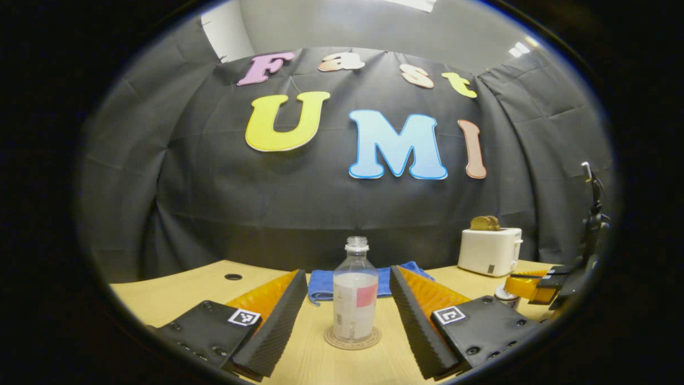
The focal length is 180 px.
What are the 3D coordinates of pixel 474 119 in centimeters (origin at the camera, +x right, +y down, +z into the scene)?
(68.7, -43.1, 66.1)

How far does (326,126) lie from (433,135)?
0.420m

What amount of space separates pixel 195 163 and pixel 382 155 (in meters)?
0.763

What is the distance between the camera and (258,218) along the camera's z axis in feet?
1.847

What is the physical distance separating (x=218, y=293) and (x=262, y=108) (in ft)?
2.507

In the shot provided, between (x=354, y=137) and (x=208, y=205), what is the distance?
64.0 cm

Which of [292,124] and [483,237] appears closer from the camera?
[483,237]

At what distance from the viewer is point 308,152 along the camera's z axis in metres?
0.589

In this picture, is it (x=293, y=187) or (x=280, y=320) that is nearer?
(x=280, y=320)

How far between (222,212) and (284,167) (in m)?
0.314

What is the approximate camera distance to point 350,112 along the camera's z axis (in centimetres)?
61.9

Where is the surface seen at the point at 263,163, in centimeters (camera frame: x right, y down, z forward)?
(-27.9, -11.4, 58.1)

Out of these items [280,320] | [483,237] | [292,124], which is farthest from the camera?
[292,124]

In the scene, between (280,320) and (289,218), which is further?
(289,218)

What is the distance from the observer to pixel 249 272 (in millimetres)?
513

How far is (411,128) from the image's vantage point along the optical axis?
0.604m

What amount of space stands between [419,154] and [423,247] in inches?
14.98

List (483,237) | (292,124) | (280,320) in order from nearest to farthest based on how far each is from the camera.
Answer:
(280,320), (483,237), (292,124)

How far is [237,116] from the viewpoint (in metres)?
0.612

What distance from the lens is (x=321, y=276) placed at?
0.484 metres

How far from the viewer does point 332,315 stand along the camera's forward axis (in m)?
0.303

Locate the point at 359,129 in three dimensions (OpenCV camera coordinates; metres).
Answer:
(0.063, -0.254, 0.594)

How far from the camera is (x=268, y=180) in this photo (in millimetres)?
576
